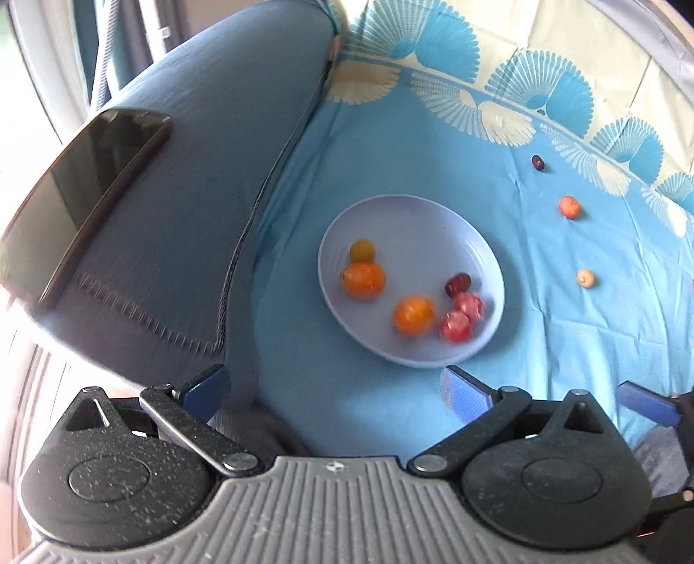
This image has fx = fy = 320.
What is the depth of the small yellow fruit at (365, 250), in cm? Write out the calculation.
Physical span: about 2.7 cm
Edge pixels: (349, 250), (375, 250)
Apparent span = 375 - 349 = 26 px
Depth = focal length * physical span / apparent span = 320 * 2.7 / 26 = 33.2 cm
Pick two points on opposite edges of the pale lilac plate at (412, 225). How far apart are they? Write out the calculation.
Physical span: about 19.7 cm
Edge pixels: (326, 229), (495, 331)
Apparent span = sqrt((495 - 326)^2 + (331 - 229)^2) = 197 px
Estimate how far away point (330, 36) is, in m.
0.450
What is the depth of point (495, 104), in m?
0.527
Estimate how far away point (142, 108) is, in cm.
19.8
